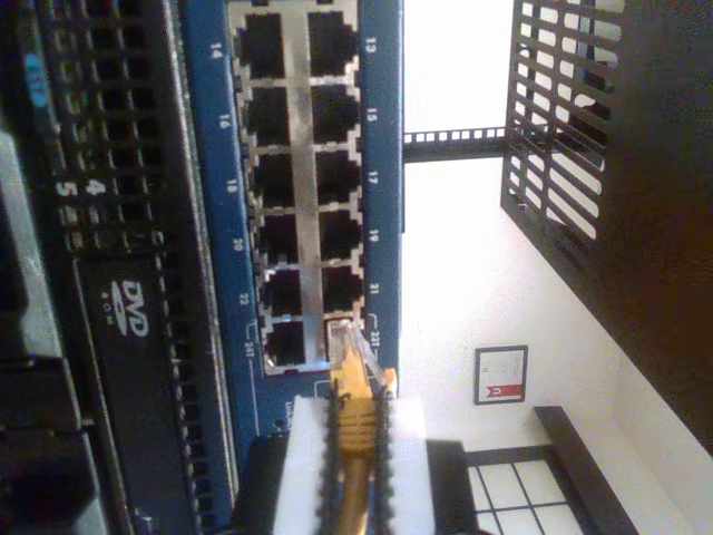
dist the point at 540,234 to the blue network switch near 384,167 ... 37 centimeters.
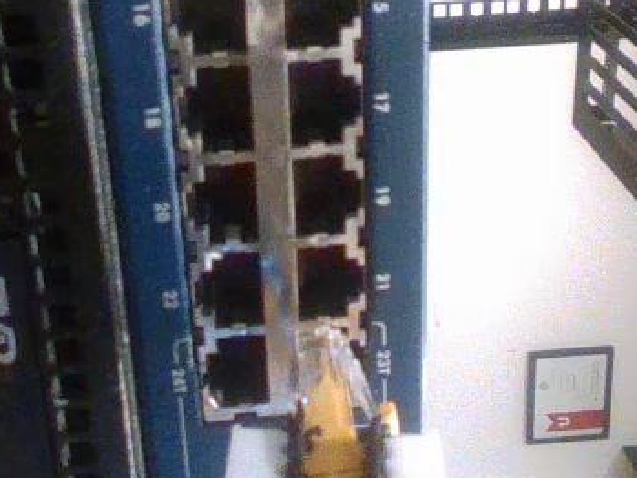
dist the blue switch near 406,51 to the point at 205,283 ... 5 centimeters.
